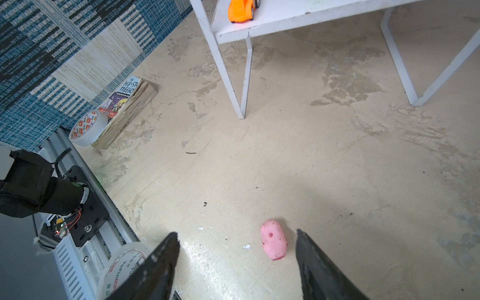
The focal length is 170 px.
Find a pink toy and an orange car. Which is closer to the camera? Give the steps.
Pink toy: at (274, 242), depth ≈ 21.6 cm
Orange car: at (235, 11), depth ≈ 19.4 cm
Depths: 19.4 < 21.6
Closer to the camera: orange car
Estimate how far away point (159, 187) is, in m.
0.335
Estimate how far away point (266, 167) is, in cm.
29.1
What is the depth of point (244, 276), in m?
0.233
